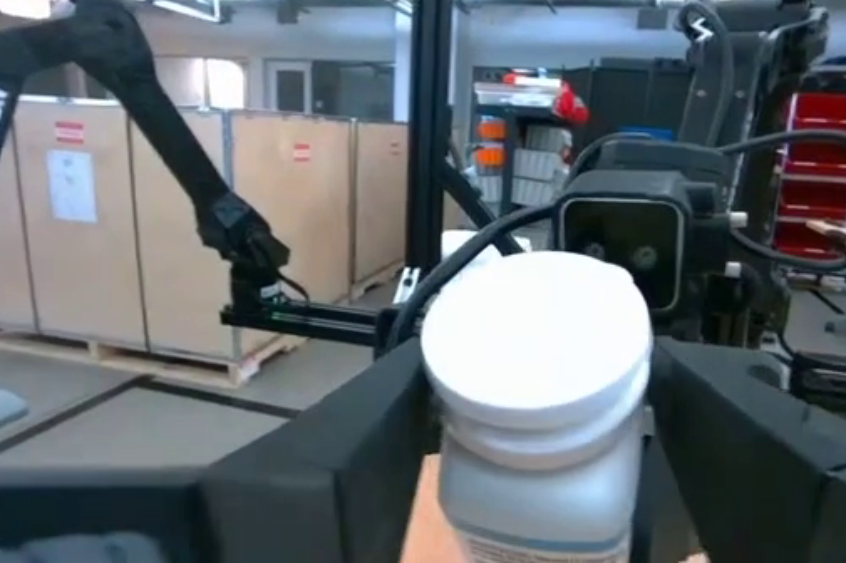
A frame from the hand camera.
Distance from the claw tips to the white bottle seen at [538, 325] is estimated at 19 millimetres.
